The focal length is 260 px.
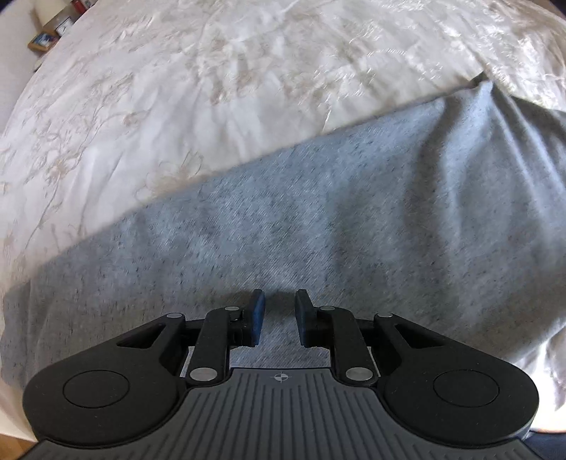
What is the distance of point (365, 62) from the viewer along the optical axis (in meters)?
0.217

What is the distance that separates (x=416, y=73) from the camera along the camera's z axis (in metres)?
0.206

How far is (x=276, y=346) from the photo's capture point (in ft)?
0.467

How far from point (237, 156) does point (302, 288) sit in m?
0.115

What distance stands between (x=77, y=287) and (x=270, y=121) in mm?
225

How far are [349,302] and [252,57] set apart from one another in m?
0.263

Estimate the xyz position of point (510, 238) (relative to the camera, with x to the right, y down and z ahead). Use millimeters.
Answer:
(164, 0, 138)

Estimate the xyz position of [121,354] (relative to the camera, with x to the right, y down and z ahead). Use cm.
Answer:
(-4.7, 3.4, 6.2)

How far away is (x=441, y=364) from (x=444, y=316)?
95 millimetres

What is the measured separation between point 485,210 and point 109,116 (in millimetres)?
401

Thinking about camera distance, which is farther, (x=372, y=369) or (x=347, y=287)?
(x=347, y=287)

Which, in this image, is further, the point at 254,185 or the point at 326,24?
the point at 326,24

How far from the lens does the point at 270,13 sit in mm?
273

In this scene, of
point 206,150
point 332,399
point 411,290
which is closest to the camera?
point 332,399

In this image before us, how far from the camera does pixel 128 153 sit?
0.226 metres

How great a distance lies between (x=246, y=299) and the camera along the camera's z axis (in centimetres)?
15.8

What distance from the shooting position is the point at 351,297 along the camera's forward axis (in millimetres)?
150

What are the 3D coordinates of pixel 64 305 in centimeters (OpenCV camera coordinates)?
(-20.3, 6.1, 17.9)

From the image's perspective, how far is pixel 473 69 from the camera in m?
0.203

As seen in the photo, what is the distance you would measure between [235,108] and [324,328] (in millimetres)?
204

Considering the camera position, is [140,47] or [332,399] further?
[140,47]

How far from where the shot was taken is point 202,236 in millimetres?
175

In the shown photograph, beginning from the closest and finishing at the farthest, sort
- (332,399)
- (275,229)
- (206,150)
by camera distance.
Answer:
(332,399), (275,229), (206,150)
